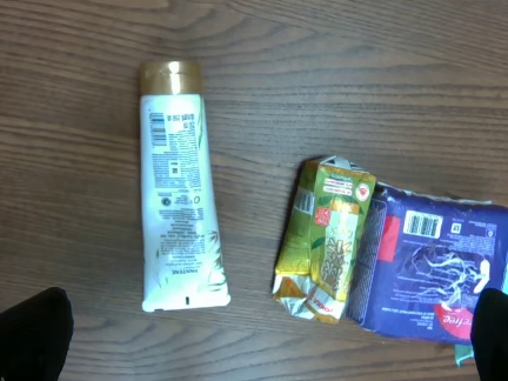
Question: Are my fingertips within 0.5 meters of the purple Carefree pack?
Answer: Yes.

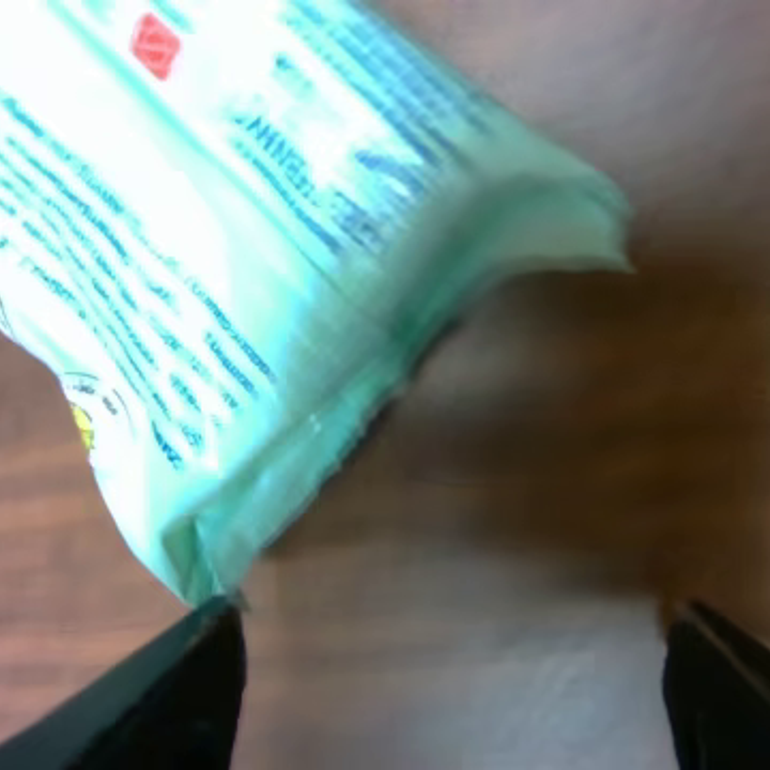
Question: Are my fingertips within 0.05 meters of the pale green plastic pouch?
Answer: No.

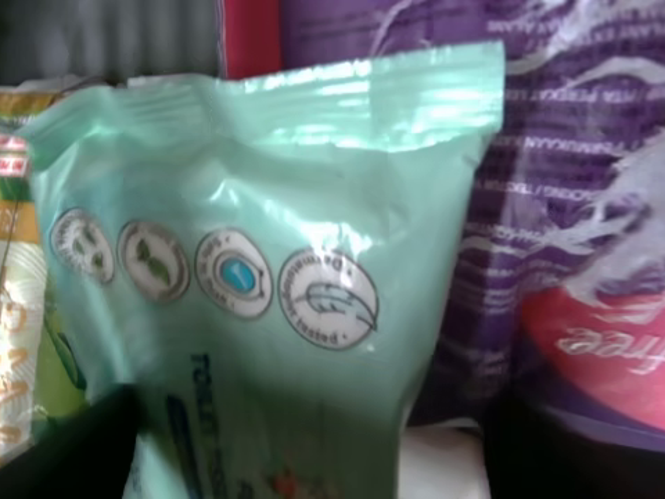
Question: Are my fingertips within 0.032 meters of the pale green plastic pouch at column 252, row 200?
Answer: No.

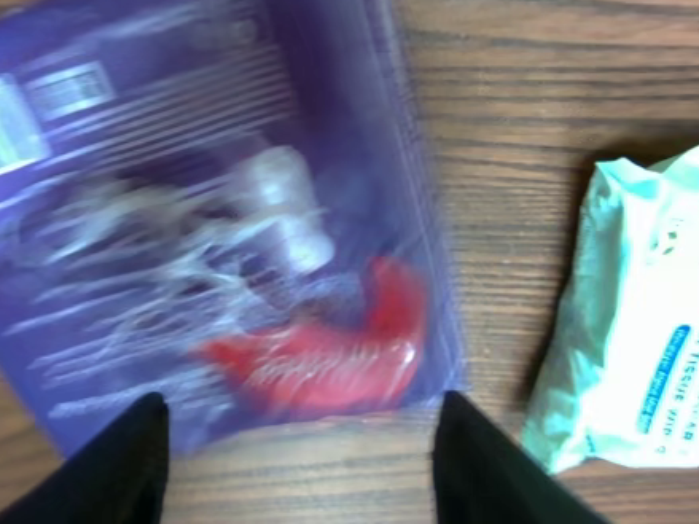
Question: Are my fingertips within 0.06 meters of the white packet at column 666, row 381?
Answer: No.

